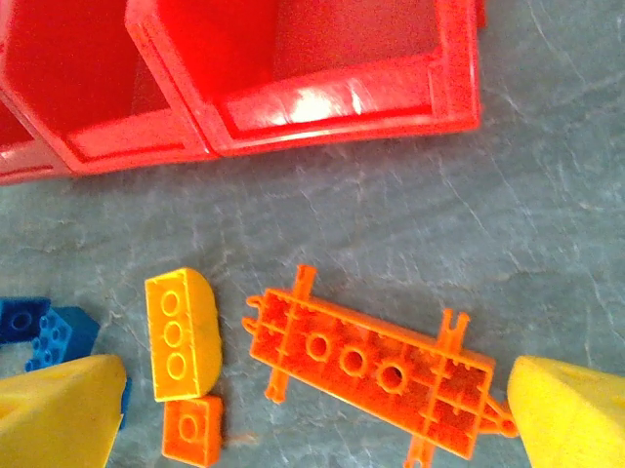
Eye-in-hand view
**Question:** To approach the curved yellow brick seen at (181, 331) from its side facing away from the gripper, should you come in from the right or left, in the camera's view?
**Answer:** Left

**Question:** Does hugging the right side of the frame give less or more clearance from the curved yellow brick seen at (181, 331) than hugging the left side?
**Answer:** More

